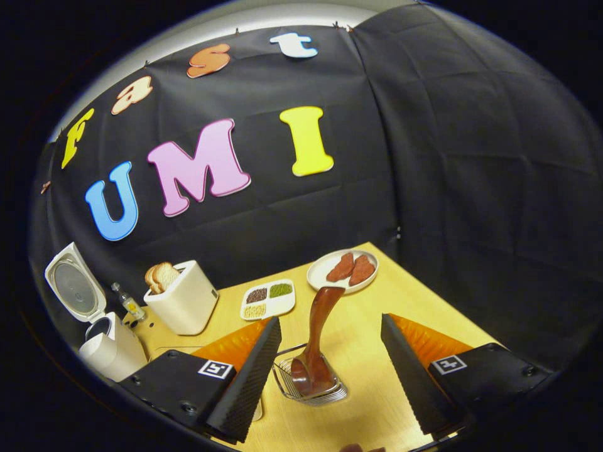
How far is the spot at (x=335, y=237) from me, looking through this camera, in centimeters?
About 77.9 cm
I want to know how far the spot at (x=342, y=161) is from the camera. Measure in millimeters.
About 715 mm
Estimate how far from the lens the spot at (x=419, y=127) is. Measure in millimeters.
About 577 mm
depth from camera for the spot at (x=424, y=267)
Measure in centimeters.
About 75.9 cm
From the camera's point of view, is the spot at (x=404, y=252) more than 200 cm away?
Nope
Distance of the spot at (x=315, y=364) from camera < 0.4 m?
Yep
